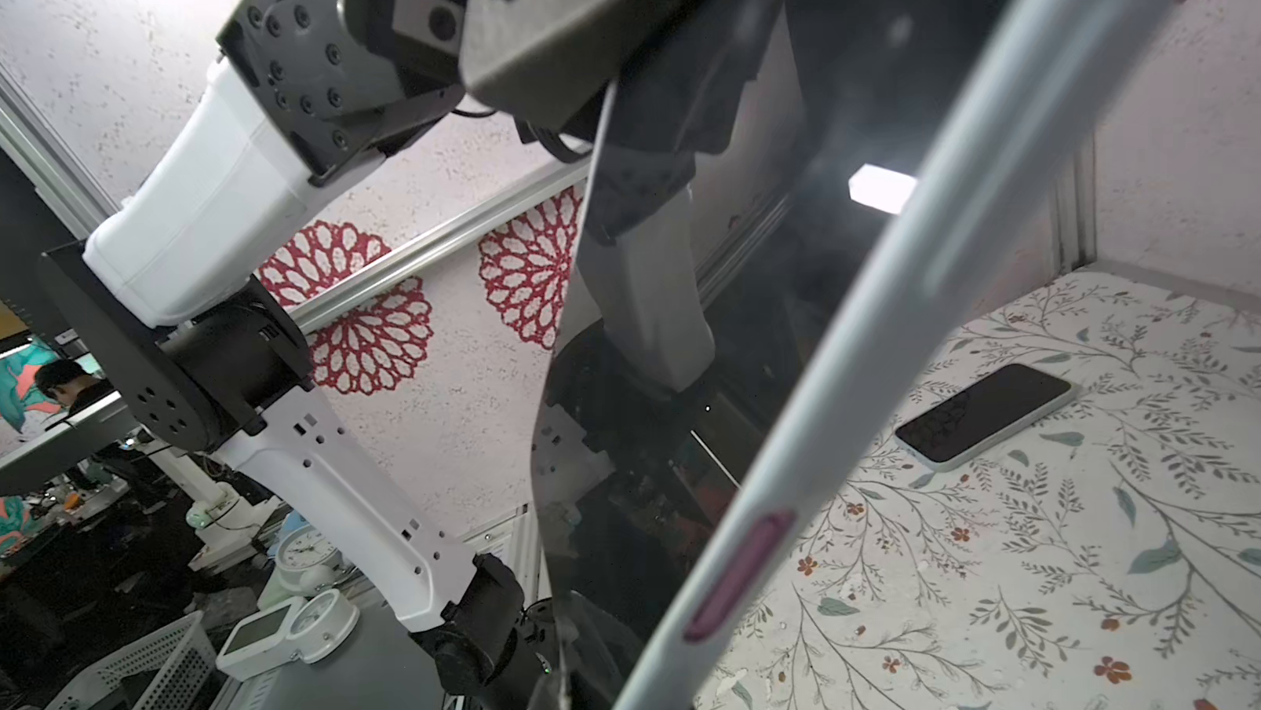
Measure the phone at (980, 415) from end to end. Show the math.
Physical size ≈ 15.0 cm
Endpoints: (914, 453), (1051, 375)
Size in the image = √((1051 − 914)² + (453 − 375)²) = 158 px
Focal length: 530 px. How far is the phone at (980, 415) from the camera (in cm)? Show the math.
Distance from the camera = focal length × physical size ÷ size in the image = 530 × 15.0 ÷ 158 = 50.3 cm
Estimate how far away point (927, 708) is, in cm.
35.5
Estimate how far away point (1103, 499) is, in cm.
41.0
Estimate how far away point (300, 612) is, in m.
0.74
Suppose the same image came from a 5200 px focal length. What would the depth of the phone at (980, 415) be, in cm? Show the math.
Distance from the camera = focal length × physical size ÷ size in the image = 5200 × 15.0 ÷ 158 = 493.7 cm
